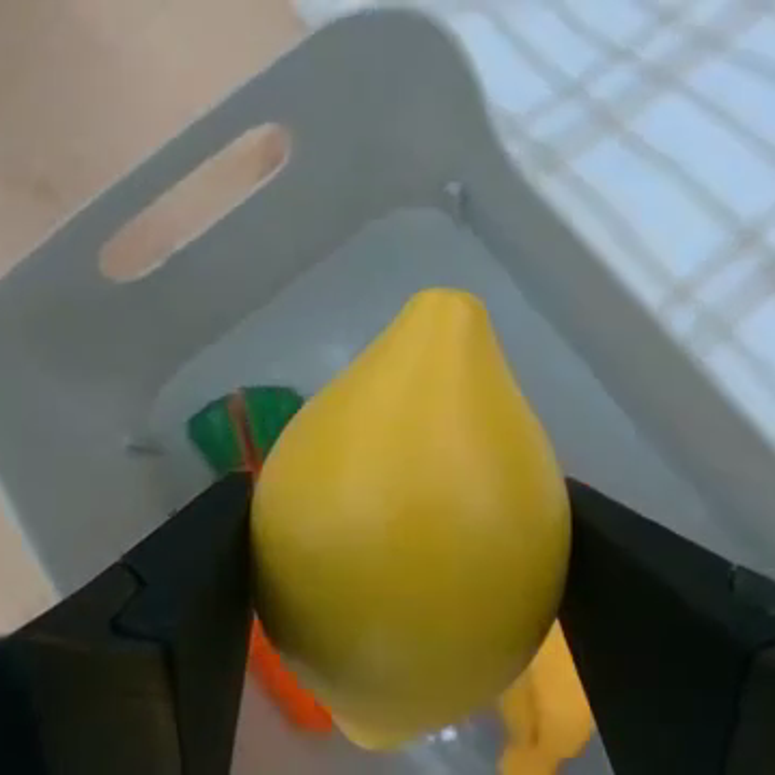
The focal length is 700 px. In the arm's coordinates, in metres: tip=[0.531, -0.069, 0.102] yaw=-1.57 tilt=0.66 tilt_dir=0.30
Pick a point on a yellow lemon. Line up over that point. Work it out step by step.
Yellow lemon: pixel (412, 517)
Where the gripper would land: (418, 516)
Gap right in the image ≈ 0.004 m
Gap up in the image ≈ -0.003 m
Image right, in the arm's axes = (cos(yaw), sin(yaw)) = (cos(-1.57), sin(-1.57)) = (0.001, -1.000)
Image up, in the arm's axes = (-sin(yaw), cos(yaw)) = (1.000, 0.001)
Move = gap right × image right + gap up × image up = 0.004 × (0.001, -1.000) + (-0.003) × (1.000, 0.001) = (-0.003, -0.004) m
Goal = tip + move = (0.531, -0.069) + (-0.003, -0.004) = (0.528, -0.073) m
Length of the move = √((-0.003)² + (-0.004)²) = 0.005 m
Lined up before moving (within 0.02 m)? 0.005 < 0.02, so yes
